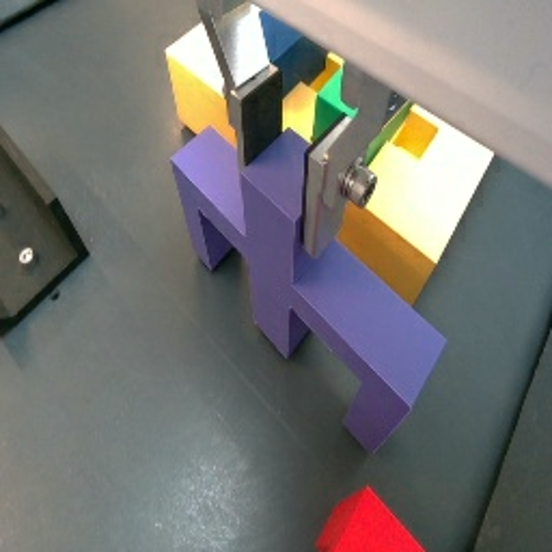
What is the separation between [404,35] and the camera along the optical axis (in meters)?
0.065

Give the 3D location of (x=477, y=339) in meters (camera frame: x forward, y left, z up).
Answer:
(0.226, -0.141, -0.033)

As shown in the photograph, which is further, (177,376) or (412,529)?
(177,376)

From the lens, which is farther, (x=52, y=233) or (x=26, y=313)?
(x=52, y=233)

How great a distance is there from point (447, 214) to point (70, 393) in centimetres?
24.5

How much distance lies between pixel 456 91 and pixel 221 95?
205 mm

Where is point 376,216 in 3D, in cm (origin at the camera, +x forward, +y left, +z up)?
(19.8, -6.3, 2.6)

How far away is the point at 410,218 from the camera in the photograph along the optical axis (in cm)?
19.7

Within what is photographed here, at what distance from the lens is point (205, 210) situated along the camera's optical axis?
0.198 meters

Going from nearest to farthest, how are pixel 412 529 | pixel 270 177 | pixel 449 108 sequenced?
pixel 449 108
pixel 270 177
pixel 412 529

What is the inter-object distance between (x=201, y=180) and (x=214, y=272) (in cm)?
6.5

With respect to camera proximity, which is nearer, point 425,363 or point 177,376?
point 425,363

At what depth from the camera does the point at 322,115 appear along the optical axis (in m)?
0.206

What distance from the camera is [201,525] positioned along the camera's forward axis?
18.2 cm

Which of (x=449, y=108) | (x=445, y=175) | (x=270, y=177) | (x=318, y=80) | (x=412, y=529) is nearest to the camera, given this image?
(x=449, y=108)

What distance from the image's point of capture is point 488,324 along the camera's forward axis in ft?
0.757

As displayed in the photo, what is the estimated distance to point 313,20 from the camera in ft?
0.250

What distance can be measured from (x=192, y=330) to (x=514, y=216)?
26.0 cm

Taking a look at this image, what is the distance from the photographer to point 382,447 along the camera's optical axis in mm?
199

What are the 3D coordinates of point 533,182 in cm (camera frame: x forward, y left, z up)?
(28.3, -22.4, 6.0)

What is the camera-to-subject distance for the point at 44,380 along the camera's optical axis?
213 millimetres

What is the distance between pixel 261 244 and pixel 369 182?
6.4cm

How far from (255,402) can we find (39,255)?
0.585 ft
